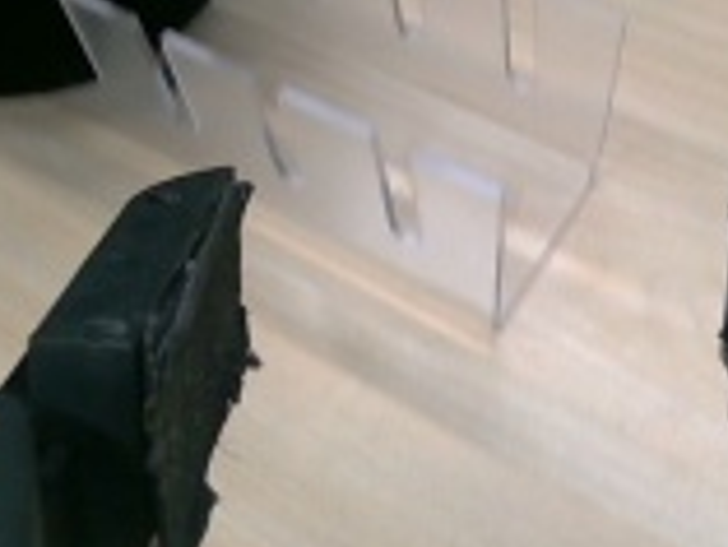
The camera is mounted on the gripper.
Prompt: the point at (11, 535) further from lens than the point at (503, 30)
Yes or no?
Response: No

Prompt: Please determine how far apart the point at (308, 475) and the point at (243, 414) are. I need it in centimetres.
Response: 2.5 centimeters

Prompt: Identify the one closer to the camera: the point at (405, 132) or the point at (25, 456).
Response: The point at (25, 456)

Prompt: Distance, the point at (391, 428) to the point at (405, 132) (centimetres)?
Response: 10.0 centimeters

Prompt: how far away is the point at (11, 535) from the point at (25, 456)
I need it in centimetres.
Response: 0.8 centimeters

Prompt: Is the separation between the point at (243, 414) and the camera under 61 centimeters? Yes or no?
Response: Yes

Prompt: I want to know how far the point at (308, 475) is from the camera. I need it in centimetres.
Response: 27.3 centimeters

